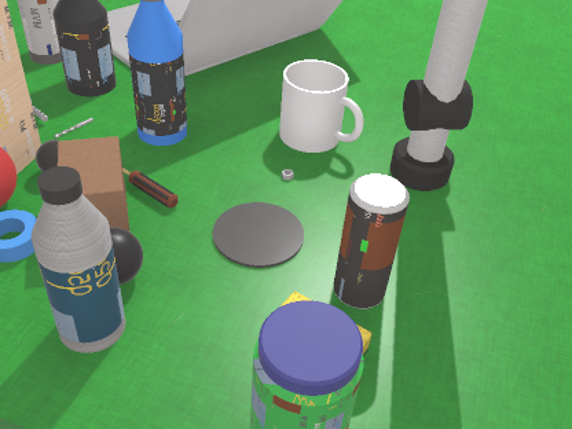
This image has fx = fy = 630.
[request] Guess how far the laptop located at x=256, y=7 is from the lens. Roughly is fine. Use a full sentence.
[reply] Looking through the camera, the laptop located at x=256, y=7 is about 85 centimetres away.
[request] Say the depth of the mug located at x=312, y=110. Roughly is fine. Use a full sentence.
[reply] The mug located at x=312, y=110 lies at roughly 77 centimetres from the camera.
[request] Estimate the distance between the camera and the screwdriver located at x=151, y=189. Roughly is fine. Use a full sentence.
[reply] In camera coordinates, the screwdriver located at x=151, y=189 has a depth of 71 centimetres.
